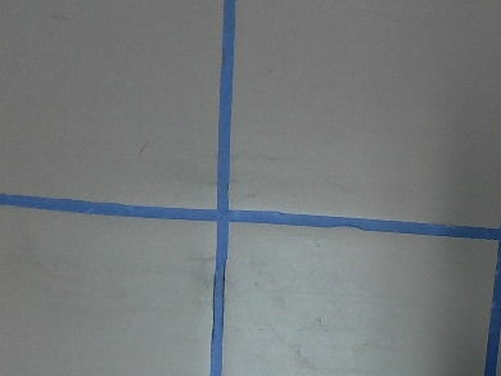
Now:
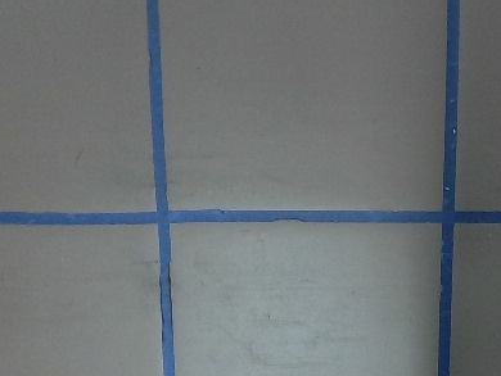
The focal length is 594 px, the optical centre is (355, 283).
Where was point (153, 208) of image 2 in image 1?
[214, 206]
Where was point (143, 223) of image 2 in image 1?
[202, 220]
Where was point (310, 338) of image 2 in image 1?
[359, 344]
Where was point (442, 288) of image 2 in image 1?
[494, 304]
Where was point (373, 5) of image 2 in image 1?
[448, 22]
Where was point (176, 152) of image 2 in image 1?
[241, 152]
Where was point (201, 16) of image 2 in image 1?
[277, 19]
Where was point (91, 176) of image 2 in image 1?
[154, 170]
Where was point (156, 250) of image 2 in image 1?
[212, 248]
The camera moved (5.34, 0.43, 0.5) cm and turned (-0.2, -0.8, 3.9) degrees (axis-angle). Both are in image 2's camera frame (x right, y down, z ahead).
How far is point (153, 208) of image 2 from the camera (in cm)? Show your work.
Match in image 1: (214, 206)
Lens distortion: small
Corrected for the turn = (214, 206) rotated by (0.2, 0.8, -3.9) degrees = (218, 214)
Parallax in x = 218 − 153 = 65 px
Pixels from centre = 218 − 355 = -137 px
Depth = (focal length × move right − pixels from centre × move ahead) / parallax = (594 × 5.34 − (-137) × 0.5) / 65 = (3171.96 − (-68.5)) / 65 = 3240.46 / 65 = 49.9 cm
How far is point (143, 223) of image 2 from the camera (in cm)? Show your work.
Match in image 1: (202, 220)
Lens distortion: small
Corrected for the turn = (202, 220) rotated by (0.2, 0.8, -3.9) degrees = (207, 228)
Parallax in x = 207 − 143 = 64 px
Pixels from centre = 207 − 355 = -148 px
Depth = (focal length × move right − pixels from centre × move ahead) / parallax = (594 × 5.34 − (-148) × 0.5) / 64 = (3171.96 − (-74)) / 64 = 3245.96 / 64 = 50.7 cm
